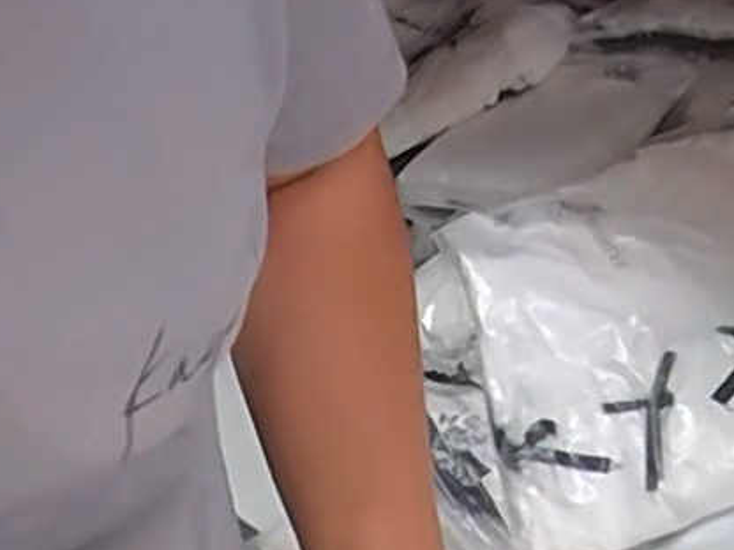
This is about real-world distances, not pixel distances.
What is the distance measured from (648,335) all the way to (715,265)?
82mm

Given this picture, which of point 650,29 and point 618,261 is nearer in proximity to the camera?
point 618,261

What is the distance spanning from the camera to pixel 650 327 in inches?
25.66

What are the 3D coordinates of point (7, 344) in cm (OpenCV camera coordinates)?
(-6.6, 1.3, 19.5)

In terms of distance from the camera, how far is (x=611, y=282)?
0.680m

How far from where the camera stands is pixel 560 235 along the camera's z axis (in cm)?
72.6

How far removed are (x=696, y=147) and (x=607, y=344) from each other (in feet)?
0.541

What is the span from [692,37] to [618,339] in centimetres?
31.0

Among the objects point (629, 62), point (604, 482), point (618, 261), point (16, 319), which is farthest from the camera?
point (629, 62)

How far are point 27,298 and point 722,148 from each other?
25.21 inches

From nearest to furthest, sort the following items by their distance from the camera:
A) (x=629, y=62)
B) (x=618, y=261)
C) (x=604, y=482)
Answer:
(x=604, y=482)
(x=618, y=261)
(x=629, y=62)

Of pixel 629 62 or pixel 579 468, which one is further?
pixel 629 62

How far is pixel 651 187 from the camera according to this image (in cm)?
72.7

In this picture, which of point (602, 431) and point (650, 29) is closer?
point (602, 431)

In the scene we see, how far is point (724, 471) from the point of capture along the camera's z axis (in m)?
0.589

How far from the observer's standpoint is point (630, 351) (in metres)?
0.649

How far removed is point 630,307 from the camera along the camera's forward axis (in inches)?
26.07

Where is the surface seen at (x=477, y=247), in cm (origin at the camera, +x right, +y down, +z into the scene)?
(7.6, -1.9, 72.2)

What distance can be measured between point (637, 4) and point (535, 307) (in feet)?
0.992

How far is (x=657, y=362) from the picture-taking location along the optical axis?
0.641m

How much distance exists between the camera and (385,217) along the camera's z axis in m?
0.431

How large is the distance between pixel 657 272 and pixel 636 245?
24 millimetres

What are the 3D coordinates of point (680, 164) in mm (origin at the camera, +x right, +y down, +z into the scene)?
(216, -76, 726)
